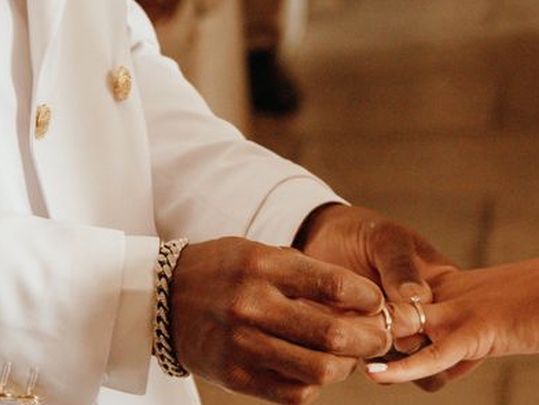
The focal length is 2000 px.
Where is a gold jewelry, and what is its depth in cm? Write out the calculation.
Pixel: (164, 309)
Opposite edges: (167, 243), (167, 374)
Size in the image = 374 - 243 = 131 px
Real size ≈ 7.8 cm
Depth = focal length · real size / size in the image = 2000 · 7.8 / 131 = 119.1 cm
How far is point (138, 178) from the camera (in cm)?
131.4
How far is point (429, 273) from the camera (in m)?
1.374
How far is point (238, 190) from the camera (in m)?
1.356
